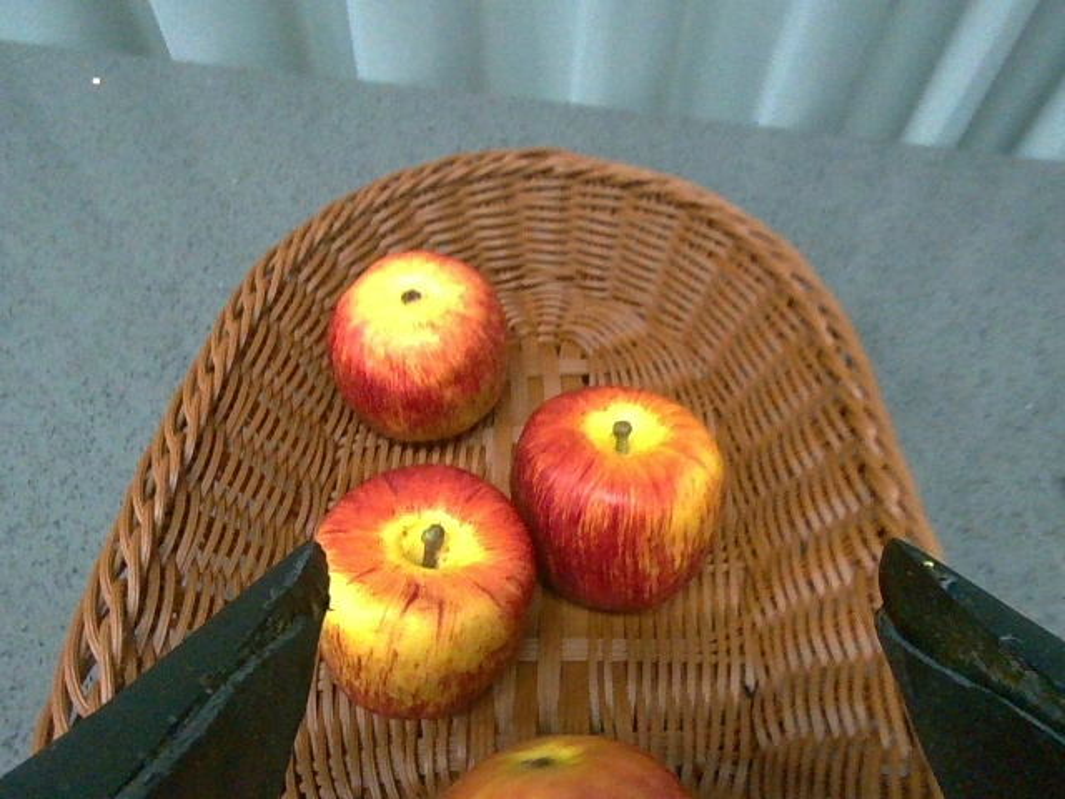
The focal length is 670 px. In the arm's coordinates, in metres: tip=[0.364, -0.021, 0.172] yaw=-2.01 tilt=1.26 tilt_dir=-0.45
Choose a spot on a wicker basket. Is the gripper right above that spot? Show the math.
Wicker basket: pixel (782, 383)
Where the gripper would land: (533, 789)
Gap right in the picture ≈ 0.097 m
Gap up in the picture ≈ 0.134 m
Picture right, in the arm's axes = (cos(yaw), sin(yaw)) = (cos(-2.01), sin(-2.01)) = (-0.425, -0.905)
Picture up, in the arm's axes = (-sin(yaw), cos(yaw)) = (0.905, -0.425)
Move = gap right × picture right + gap up × picture up = 0.097 × (-0.425, -0.905) + 0.134 × (0.905, -0.425) = (0.080, -0.145) m
Goal = tip + move = (0.364, -0.021) + (0.080, -0.145) = (0.444, -0.166) m
Length of the move = √(0.080² + (-0.145)²) = 0.166 m
Lined up (within 0.02 m)? 0.166 ≥ 0.02, so no
